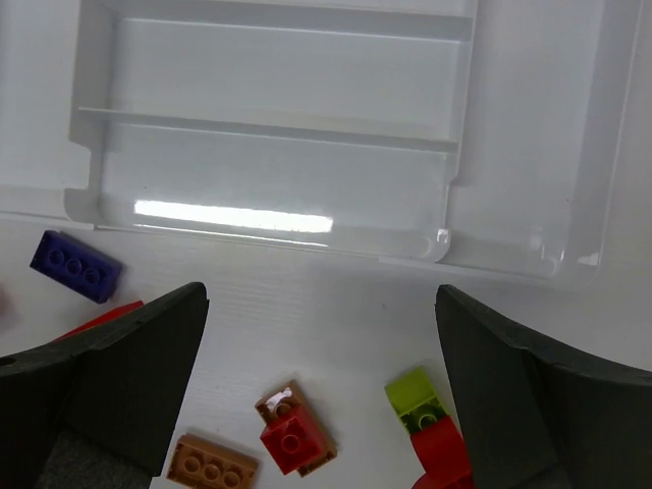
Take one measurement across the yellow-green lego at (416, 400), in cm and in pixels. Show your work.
Real size ~ 3.0 cm
Edges: (395, 411), (434, 391)
Size in the image = sqrt((434 - 395)**2 + (411 - 391)**2) = 44 px
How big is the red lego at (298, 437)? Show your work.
Real size ~ 3.7 cm
Edges: (272, 455), (318, 425)
Size in the image = sqrt((318 - 272)**2 + (455 - 425)**2) = 55 px
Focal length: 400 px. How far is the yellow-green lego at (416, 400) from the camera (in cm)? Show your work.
Distance from the camera = focal length * real size / size in the image = 400 * 3.0 / 44 = 27.3 cm
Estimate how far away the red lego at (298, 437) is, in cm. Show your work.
Distance from the camera = focal length * real size / size in the image = 400 * 3.7 / 55 = 26.9 cm
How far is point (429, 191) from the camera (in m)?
0.287
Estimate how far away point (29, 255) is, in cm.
31.5
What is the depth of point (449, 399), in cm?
29.3
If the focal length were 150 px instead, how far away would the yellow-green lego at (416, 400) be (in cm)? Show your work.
Distance from the camera = focal length * real size / size in the image = 150 * 3.0 / 44 = 10.2 cm
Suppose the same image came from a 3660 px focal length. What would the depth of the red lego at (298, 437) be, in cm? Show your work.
Distance from the camera = focal length * real size / size in the image = 3660 * 3.7 / 55 = 246.2 cm
